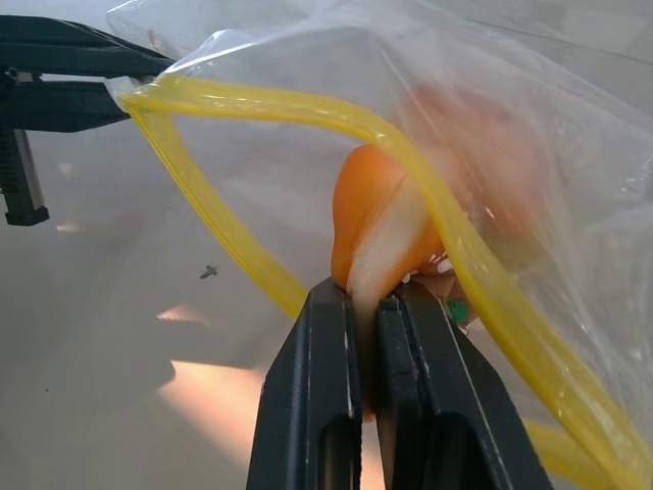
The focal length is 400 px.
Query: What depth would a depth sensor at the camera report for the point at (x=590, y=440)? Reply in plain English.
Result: Measured from the camera, the point at (x=590, y=440) is 2.8 inches away.
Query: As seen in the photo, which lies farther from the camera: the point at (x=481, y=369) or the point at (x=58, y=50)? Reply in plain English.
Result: From the camera's viewpoint, the farther of the point at (x=481, y=369) and the point at (x=58, y=50) is the point at (x=58, y=50).
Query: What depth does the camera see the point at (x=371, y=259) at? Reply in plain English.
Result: The point at (x=371, y=259) sits 3.0 inches from the camera.
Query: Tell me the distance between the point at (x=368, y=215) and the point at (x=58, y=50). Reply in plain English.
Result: The point at (x=58, y=50) lies at a distance from the point at (x=368, y=215) of about 4.3 inches.
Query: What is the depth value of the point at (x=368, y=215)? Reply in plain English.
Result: From the lens, the point at (x=368, y=215) is about 3.2 inches away.
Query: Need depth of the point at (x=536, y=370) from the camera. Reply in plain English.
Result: Along the camera's viewing axis, the point at (x=536, y=370) is 3.0 inches out.
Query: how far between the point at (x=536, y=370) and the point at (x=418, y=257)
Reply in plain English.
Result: Measured in 3D, the distance from the point at (x=536, y=370) to the point at (x=418, y=257) is 1.2 inches.
